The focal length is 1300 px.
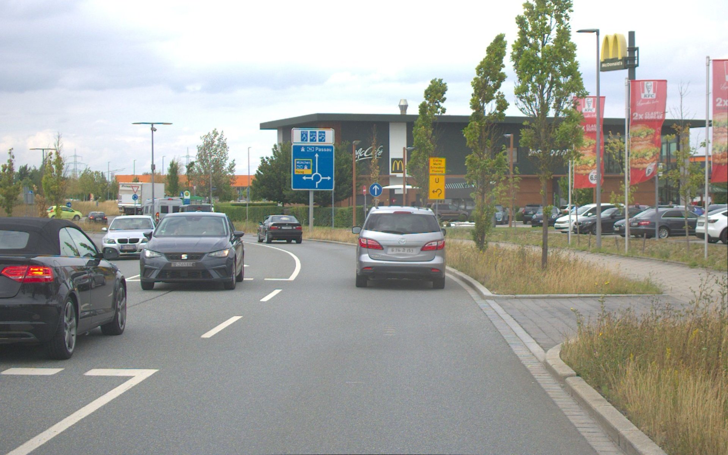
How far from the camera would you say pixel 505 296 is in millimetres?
22052

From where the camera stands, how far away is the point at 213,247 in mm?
23564

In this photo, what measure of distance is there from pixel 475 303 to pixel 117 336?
7804 mm

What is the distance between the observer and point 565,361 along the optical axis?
41.3 ft

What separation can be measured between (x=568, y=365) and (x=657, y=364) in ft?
2.84

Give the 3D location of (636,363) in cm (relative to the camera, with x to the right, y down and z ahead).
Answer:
(230, 117, 1088)

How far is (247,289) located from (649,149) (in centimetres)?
2863

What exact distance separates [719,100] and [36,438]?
36.1 metres

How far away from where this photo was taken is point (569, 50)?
26.3 m

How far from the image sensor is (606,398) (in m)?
10.1

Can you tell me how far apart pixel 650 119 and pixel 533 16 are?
922 inches

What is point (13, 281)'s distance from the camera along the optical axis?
480 inches

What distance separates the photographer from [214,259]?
77.1ft

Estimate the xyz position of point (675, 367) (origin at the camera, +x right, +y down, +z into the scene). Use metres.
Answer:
(2.31, 1.06, 9.57)

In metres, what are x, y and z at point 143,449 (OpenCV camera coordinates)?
(-1.39, 1.44, 8.29)

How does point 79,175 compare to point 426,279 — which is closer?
point 426,279

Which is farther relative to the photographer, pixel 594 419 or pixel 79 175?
pixel 79 175

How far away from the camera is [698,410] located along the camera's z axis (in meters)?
8.32

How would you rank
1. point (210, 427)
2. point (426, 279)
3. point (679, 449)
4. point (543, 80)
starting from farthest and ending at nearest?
1. point (543, 80)
2. point (426, 279)
3. point (210, 427)
4. point (679, 449)

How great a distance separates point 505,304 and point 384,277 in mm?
3742

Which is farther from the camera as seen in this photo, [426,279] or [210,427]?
[426,279]

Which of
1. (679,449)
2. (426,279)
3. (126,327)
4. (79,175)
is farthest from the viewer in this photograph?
(79,175)

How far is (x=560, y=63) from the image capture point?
86.4 ft
